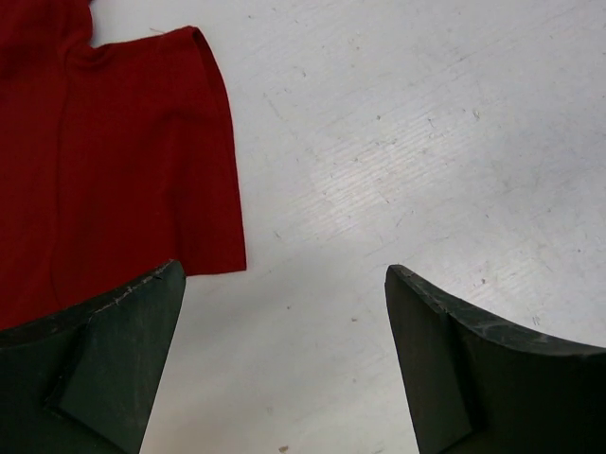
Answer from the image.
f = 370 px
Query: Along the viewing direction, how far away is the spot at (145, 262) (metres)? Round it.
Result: About 0.26 m from the camera.
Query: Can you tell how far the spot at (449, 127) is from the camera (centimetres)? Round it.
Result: Looks like 27 cm.
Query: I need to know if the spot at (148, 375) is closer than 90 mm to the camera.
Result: nope
